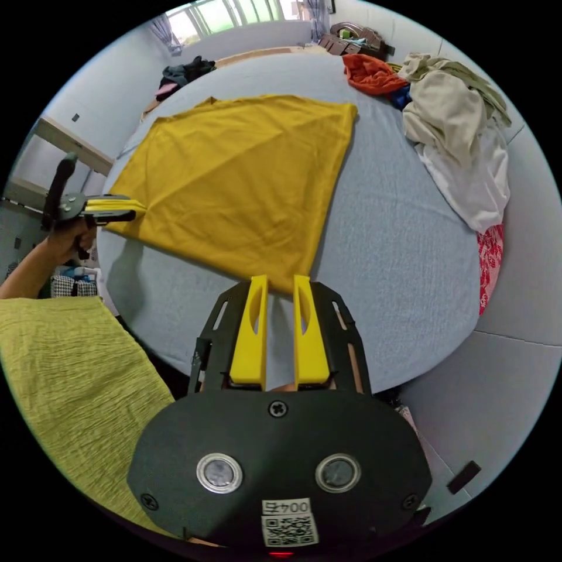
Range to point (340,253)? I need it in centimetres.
24.4 centimetres.
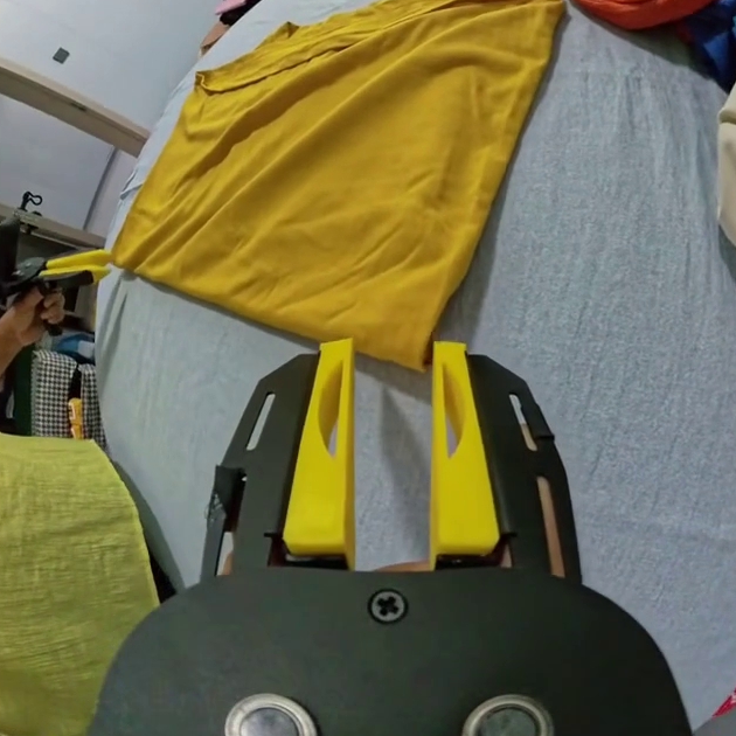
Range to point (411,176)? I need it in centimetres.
23.8 centimetres.
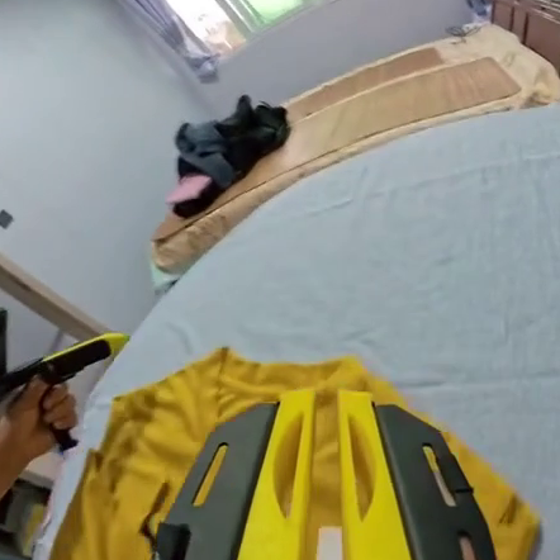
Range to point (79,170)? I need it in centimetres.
306.9 centimetres.
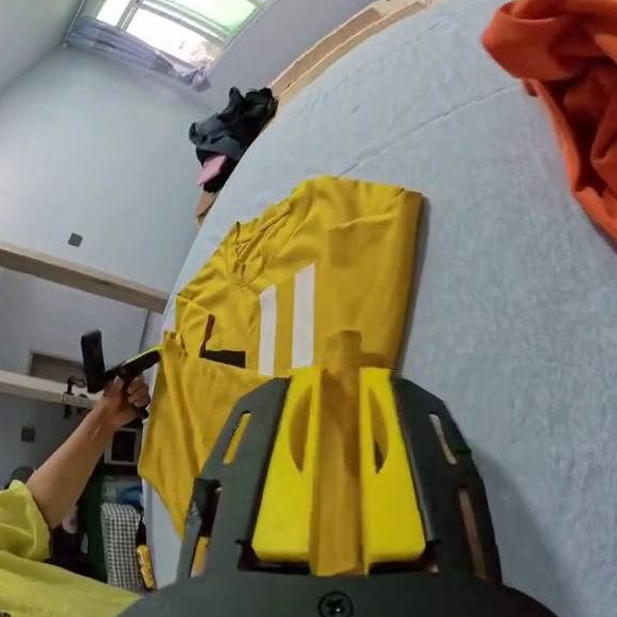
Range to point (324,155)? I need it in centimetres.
47.8 centimetres.
